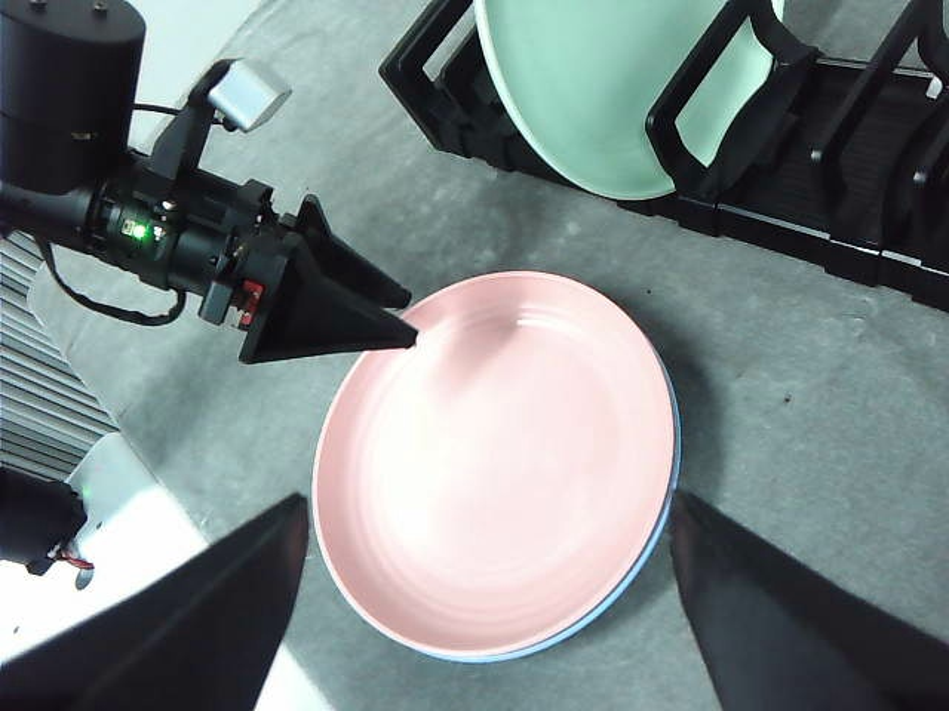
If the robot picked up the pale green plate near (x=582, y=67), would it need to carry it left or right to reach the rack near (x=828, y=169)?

Right.

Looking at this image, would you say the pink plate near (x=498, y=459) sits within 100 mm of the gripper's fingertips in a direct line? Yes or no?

No.

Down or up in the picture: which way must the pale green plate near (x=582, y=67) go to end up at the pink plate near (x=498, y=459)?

Down.

